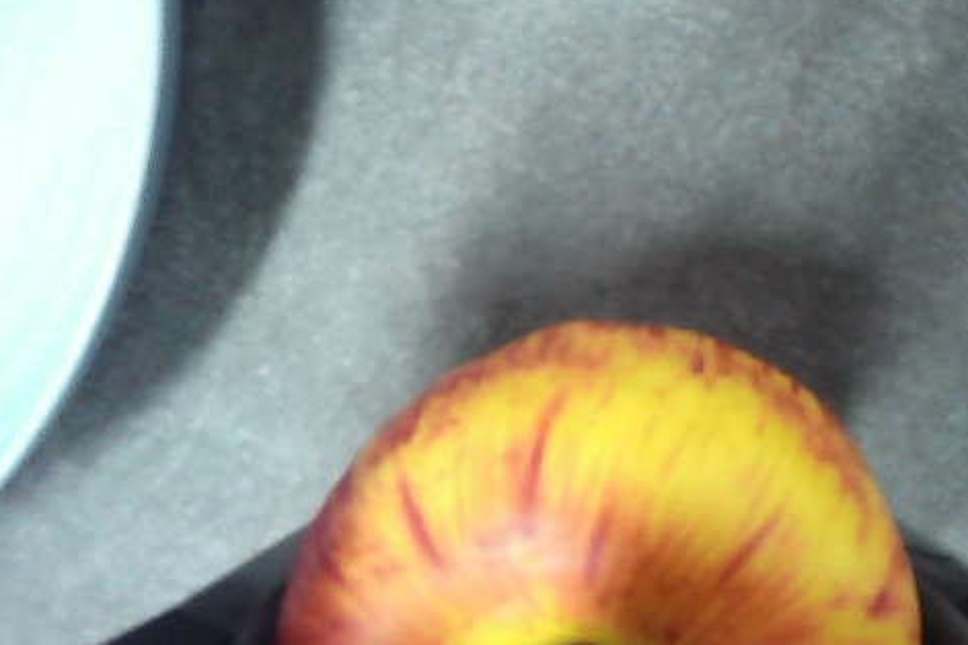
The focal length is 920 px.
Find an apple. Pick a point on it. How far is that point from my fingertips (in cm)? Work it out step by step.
Where the fingertips would meet: pixel (603, 524), depth ≈ 13.4 cm
Apple: pixel (617, 545), depth ≈ 8.1 cm
Ahead = object depth − fingertip depth = 8.1 − 13.4 = -5.3 cm
Right of the fingertips ≈ 0.1 cm
Down from the fingertips ≈ -0.8 cm
Total distance = √(ahead² + right² + down²) = √((-5.3)² + 0.1² + (-0.8)²) = 5.4 cm
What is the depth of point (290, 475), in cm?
14.7
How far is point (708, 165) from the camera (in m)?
0.136
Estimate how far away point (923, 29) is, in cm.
13.1
